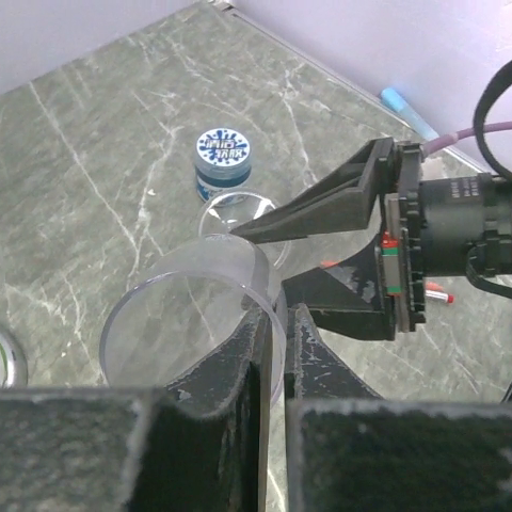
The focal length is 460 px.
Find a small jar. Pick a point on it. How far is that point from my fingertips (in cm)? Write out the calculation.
Where the fingertips would meet: pixel (283, 313), depth ~ 14.9 cm
Small jar: pixel (223, 146), depth ~ 50.8 cm
Forward = object depth - fingertip depth = 50.8 - 14.9 = 35.9 cm
Right of the fingertips ~ -8.1 cm
Down from the fingertips ~ -14.1 cm
Straight-line distance = sqrt(forward**2 + right**2 + down**2) = sqrt(35.9**2 + (-8.1)**2 + (-14.1)**2) = 39.4 cm
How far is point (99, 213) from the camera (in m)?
0.521
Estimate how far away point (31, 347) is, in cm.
43.3
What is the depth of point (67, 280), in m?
0.474
